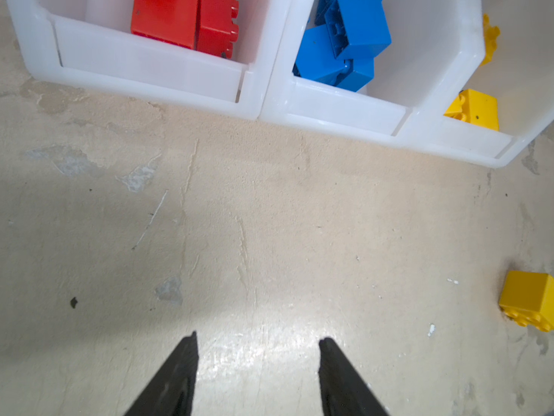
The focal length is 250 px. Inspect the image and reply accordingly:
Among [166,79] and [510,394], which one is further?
[510,394]

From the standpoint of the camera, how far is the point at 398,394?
0.710 ft

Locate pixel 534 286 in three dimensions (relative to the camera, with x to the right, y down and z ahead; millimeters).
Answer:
(244, 70, 261)

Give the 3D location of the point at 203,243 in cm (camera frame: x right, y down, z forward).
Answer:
(-5.0, 2.2, 16.9)

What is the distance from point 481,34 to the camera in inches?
6.77

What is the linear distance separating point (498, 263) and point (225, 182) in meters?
0.296

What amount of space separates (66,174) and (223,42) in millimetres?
122

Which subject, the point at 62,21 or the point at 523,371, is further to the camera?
the point at 523,371

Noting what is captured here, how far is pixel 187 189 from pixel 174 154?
0.024 meters

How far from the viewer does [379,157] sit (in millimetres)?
237

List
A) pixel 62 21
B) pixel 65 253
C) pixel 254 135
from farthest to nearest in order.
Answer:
pixel 254 135 → pixel 65 253 → pixel 62 21

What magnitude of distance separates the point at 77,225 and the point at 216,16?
143mm

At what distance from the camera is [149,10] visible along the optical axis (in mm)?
129

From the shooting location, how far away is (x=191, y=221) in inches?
6.58

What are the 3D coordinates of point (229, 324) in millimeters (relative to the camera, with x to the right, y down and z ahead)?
(-33, 73, 170)

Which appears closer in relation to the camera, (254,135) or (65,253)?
(65,253)

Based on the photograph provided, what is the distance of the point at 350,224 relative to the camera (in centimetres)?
21.7

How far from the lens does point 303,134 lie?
20.8 cm

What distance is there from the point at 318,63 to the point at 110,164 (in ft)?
0.492

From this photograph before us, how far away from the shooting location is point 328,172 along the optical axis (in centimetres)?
21.4

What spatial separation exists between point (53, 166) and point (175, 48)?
9.6 centimetres

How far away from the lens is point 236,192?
0.595ft

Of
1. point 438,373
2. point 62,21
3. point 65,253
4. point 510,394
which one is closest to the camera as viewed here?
point 62,21
